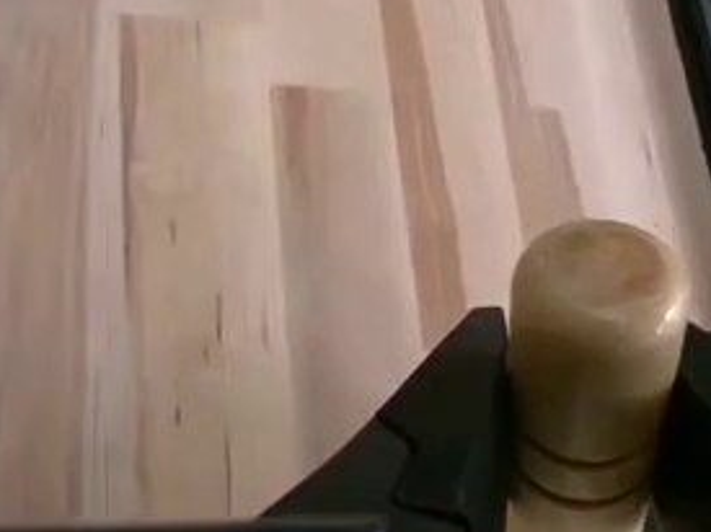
Q: So how far away from us is the spot at (301, 259) in this picture in cm? Reply in plain English.
A: I'd say 27.7 centimeters.
Q: What's the depth of the spot at (257, 107) in this frame in cm? Reply in plain English.
A: Roughly 28.6 centimeters.
Q: Along the optical axis, what's the offset from the spot at (440, 515) to the spot at (143, 311) in cm? Reply in plain English.
A: By about 20.0 centimeters.
